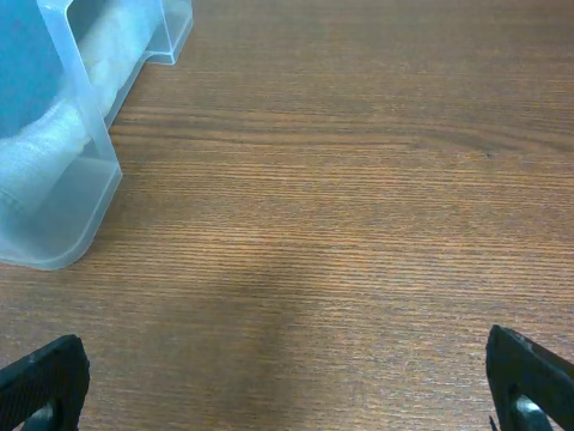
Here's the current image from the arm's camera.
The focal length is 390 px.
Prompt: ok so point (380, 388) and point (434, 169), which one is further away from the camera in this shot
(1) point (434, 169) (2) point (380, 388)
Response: 1

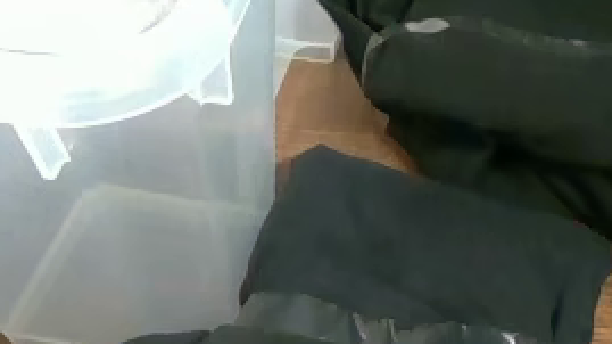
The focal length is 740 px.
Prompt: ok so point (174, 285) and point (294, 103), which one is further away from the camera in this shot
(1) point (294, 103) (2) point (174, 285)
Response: 1

